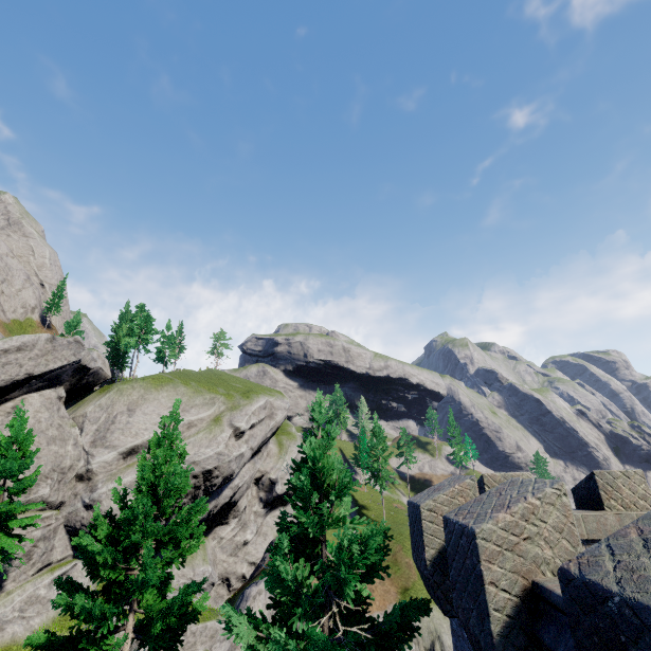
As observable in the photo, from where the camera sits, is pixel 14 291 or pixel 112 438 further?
pixel 14 291

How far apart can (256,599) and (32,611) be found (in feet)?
66.8

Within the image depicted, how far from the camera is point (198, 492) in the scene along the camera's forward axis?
112ft

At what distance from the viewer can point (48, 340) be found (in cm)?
3093

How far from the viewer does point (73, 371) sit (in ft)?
110

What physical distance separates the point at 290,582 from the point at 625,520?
8342 mm

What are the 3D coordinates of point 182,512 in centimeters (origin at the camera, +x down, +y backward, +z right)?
(610, -1104, -464)

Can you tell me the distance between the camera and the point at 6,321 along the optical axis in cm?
5001

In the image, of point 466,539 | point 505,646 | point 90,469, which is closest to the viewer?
point 505,646

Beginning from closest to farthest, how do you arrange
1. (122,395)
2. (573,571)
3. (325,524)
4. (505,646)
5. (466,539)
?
1. (573,571)
2. (505,646)
3. (466,539)
4. (325,524)
5. (122,395)

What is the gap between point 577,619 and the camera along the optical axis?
89.9 inches

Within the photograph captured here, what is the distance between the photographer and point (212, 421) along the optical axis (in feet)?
127

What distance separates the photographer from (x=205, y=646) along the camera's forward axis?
25.0 m

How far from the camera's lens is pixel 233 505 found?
41905 millimetres

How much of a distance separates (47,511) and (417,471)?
2642 inches

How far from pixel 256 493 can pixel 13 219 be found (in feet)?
240

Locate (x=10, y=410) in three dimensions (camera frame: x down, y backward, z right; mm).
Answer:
(7374, -29455, -27274)

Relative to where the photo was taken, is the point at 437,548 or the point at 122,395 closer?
the point at 437,548

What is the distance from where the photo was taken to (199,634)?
24.9 m

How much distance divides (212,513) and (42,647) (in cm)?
3205

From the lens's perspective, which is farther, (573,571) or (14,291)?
(14,291)

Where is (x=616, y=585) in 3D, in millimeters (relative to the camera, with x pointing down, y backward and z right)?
(1560, -2021, 1741)

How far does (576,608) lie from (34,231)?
3656 inches
